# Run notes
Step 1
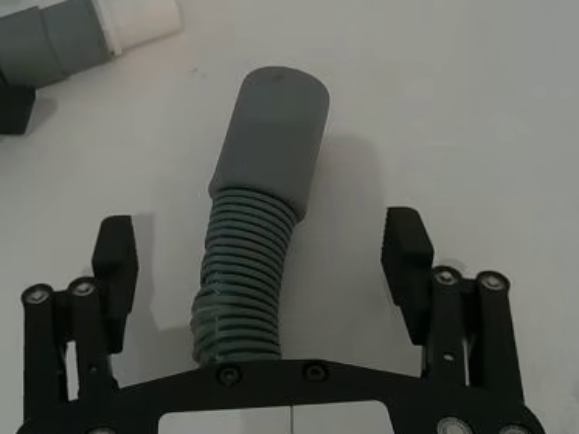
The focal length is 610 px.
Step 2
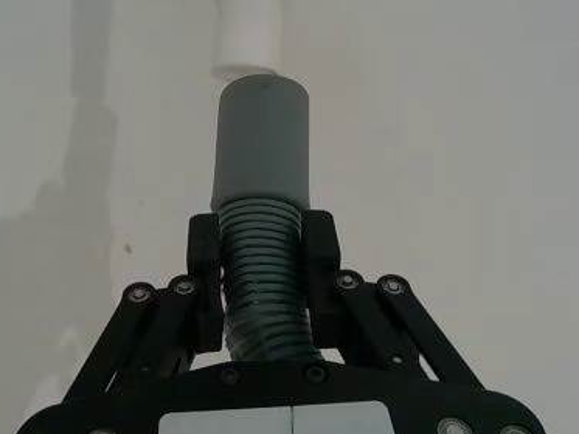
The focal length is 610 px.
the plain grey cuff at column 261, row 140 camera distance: 16.3 cm
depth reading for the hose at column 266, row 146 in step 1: 15.3 cm
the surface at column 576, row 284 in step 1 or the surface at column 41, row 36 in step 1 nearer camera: the surface at column 576, row 284 in step 1
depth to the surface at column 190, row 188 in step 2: 30.9 cm
